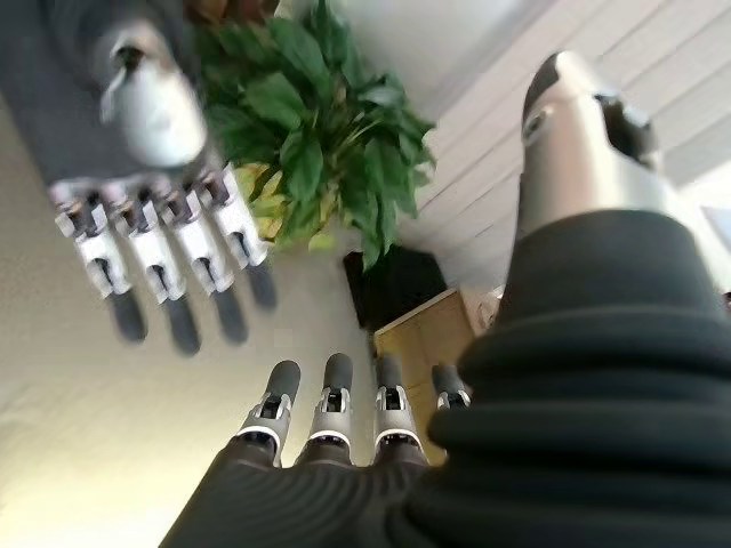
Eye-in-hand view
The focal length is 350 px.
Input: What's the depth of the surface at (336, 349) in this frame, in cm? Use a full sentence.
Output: Seen from the camera, the surface at (336, 349) lies at a depth of 88 cm.
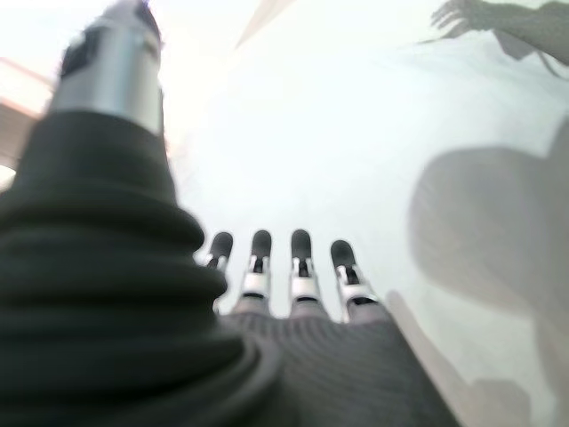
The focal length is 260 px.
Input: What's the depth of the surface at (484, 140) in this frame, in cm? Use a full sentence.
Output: Seen from the camera, the surface at (484, 140) lies at a depth of 25 cm.
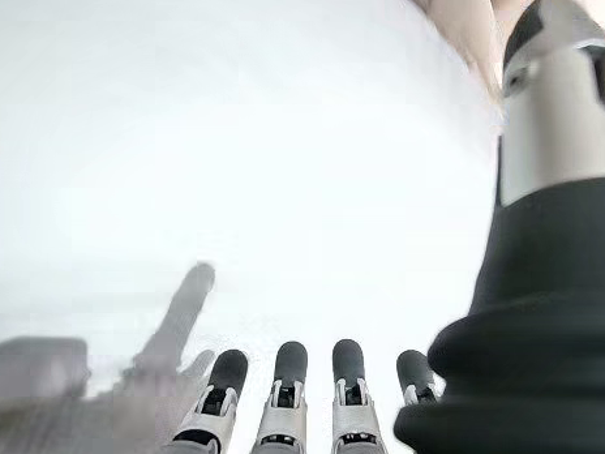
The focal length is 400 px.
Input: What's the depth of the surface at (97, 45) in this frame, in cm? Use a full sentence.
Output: Seen from the camera, the surface at (97, 45) lies at a depth of 21 cm.
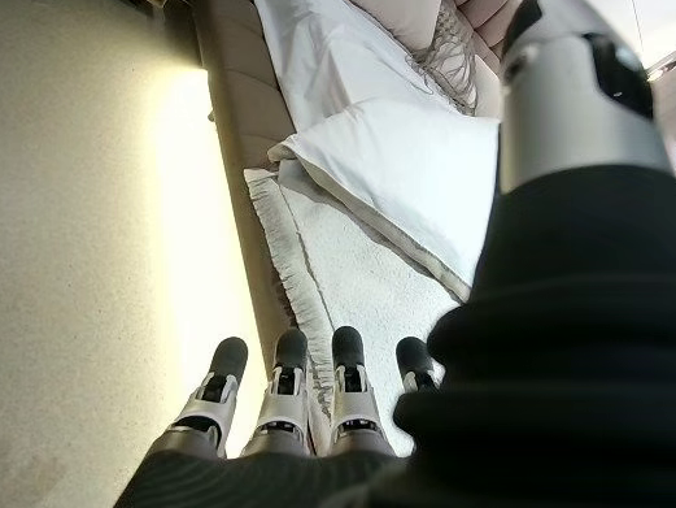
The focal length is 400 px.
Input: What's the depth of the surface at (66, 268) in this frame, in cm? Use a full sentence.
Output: Seen from the camera, the surface at (66, 268) lies at a depth of 61 cm.
